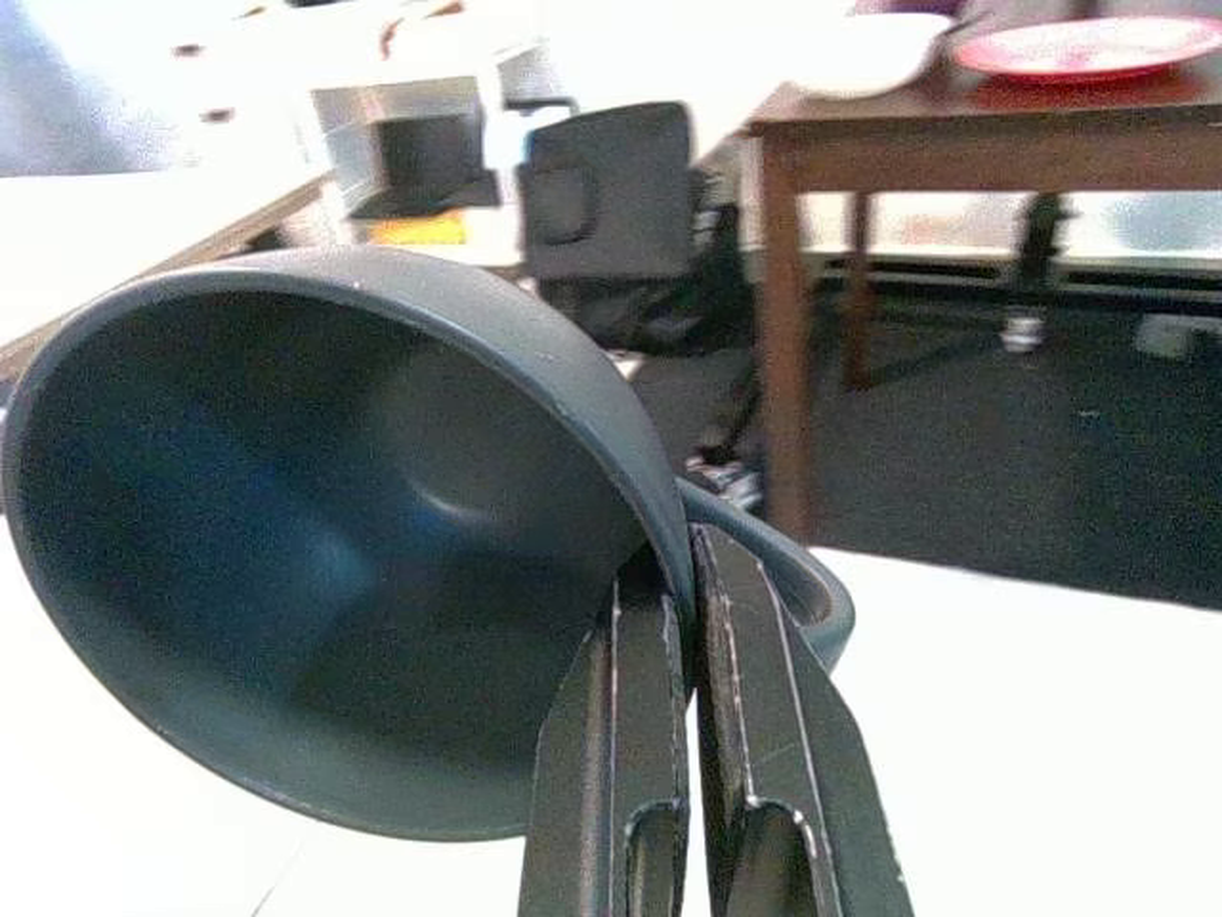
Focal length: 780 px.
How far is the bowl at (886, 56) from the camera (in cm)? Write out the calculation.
Actual size ~ 13.3 cm
Opposite edges: (800, 56), (934, 56)
Size in the image = 934 - 800 = 134 px
Distance = focal length * actual size / size in the image = 780 * 13.3 / 134 = 77.4 cm
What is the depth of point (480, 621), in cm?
13.9
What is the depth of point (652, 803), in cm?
6.1
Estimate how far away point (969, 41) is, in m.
0.836
